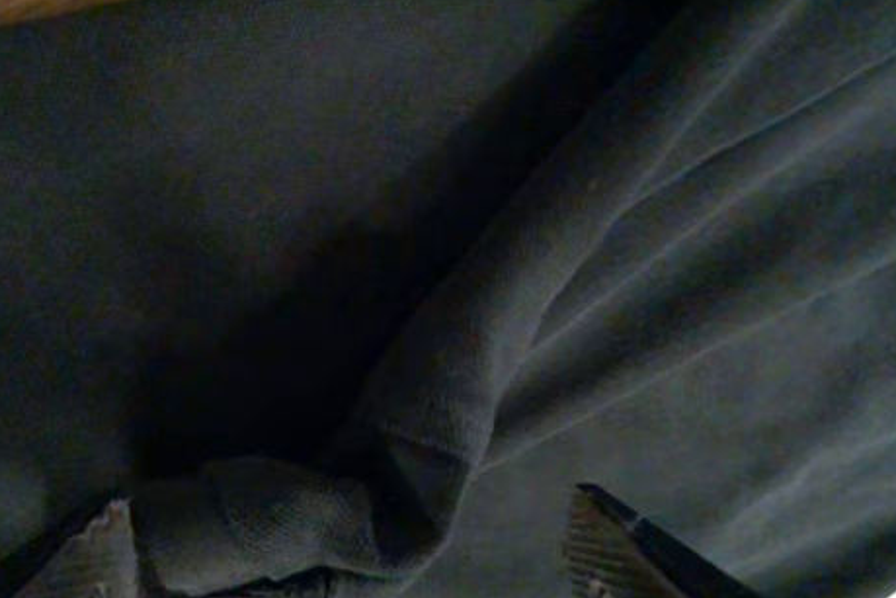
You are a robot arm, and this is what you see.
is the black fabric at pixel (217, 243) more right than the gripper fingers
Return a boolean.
false
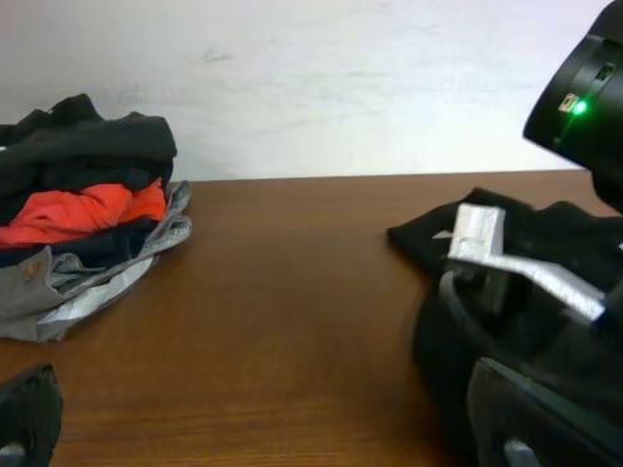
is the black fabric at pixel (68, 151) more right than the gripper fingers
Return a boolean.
false
